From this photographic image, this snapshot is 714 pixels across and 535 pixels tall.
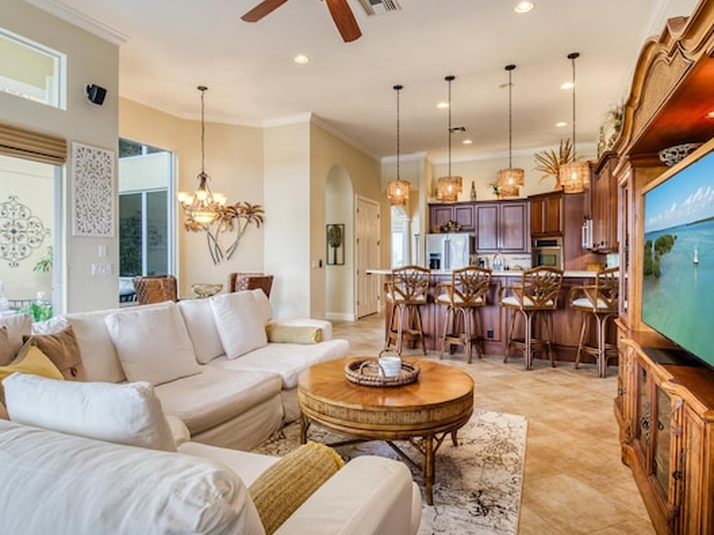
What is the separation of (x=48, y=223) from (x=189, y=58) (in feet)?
7.31

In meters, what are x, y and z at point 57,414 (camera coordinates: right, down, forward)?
(-0.68, 0.33, 0.97)

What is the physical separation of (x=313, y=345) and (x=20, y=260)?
255 centimetres

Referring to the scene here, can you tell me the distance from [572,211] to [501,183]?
2.53 metres

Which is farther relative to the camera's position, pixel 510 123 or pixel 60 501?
pixel 510 123

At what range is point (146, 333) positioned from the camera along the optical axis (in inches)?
102

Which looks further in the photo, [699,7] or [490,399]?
[490,399]

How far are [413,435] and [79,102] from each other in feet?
12.9

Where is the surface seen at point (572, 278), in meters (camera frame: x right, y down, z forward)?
(2.43, 0.13, 5.02)

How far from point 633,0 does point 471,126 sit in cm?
348

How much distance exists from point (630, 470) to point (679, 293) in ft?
3.93

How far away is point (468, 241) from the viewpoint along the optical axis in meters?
8.59

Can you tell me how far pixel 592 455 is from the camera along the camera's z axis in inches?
106

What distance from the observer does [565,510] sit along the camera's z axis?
2110 mm

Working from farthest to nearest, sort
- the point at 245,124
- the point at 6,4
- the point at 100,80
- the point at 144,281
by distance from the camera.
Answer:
1. the point at 245,124
2. the point at 144,281
3. the point at 100,80
4. the point at 6,4

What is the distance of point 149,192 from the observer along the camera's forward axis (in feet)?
20.3

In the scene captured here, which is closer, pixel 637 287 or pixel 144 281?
pixel 637 287

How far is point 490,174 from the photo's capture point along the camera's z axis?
8.92 meters

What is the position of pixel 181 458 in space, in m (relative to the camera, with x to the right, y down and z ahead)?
(-0.29, 0.32, 0.72)

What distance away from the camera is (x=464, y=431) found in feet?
9.86

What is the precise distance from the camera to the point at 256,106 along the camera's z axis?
20.0 ft

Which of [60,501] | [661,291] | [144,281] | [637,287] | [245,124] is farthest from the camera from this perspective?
[245,124]

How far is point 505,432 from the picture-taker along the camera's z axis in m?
2.99
